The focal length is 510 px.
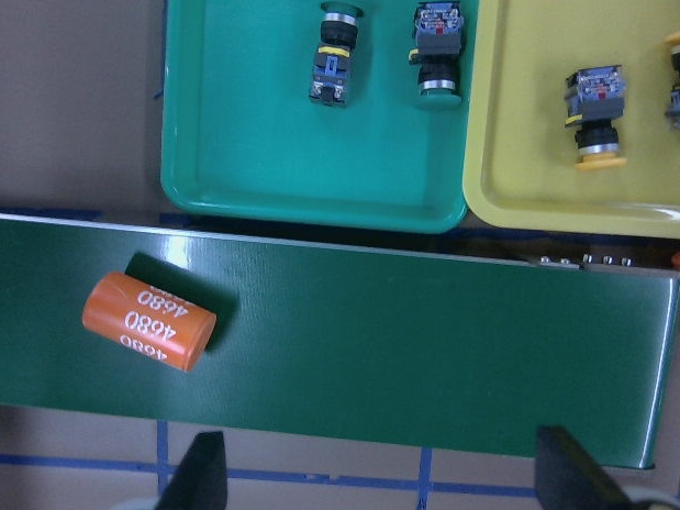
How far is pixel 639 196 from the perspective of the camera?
430mm

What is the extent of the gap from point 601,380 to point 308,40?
0.35m

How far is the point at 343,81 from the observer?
394 millimetres

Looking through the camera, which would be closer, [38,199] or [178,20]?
[178,20]

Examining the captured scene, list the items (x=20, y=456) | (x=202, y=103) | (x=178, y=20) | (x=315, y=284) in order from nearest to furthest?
(x=315, y=284), (x=178, y=20), (x=202, y=103), (x=20, y=456)

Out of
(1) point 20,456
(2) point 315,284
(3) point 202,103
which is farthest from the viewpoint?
(1) point 20,456

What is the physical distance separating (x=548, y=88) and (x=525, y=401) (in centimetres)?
25.2

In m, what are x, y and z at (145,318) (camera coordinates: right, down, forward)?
(-0.139, 0.045, 0.364)

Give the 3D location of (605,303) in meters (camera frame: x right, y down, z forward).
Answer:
(0.193, 0.036, 0.371)

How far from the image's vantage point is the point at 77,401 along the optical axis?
1.303 ft

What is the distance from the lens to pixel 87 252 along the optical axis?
38.2 centimetres

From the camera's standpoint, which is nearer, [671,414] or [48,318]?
[48,318]

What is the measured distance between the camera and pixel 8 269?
38.5 cm

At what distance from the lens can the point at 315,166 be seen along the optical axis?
43.6 cm

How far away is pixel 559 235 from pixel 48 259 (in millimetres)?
410

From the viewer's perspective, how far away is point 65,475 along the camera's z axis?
1.592 ft

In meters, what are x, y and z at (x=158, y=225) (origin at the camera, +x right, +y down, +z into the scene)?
(-0.159, -0.026, 0.448)

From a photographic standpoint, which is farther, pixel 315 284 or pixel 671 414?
pixel 671 414

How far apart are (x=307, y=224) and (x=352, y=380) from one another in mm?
138

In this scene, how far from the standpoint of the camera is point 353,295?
0.38m

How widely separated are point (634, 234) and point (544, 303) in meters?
0.10

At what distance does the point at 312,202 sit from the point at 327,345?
123mm

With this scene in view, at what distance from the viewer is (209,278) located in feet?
1.25
